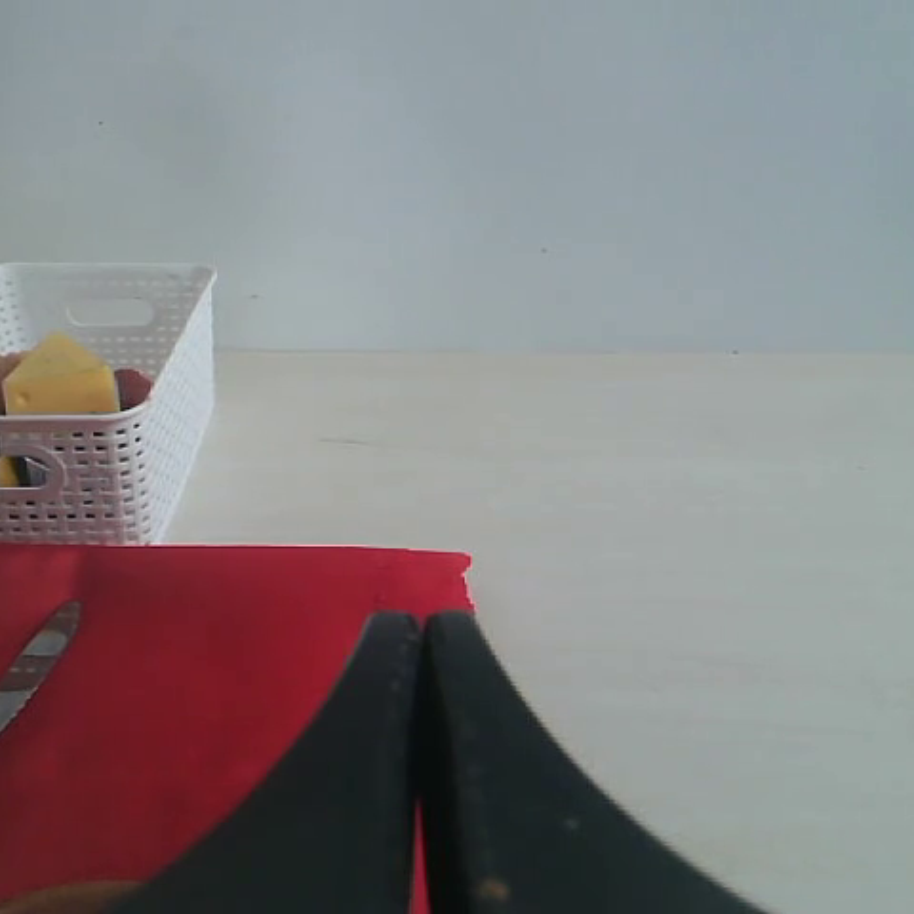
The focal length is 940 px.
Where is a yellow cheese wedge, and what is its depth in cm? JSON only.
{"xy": [61, 379], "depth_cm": 46.6}
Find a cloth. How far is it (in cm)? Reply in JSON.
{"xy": [204, 655], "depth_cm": 39.4}
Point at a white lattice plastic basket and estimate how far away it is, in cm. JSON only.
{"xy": [120, 465], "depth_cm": 43.6}
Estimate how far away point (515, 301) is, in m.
0.689
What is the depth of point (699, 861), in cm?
32.7
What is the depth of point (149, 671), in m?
0.388
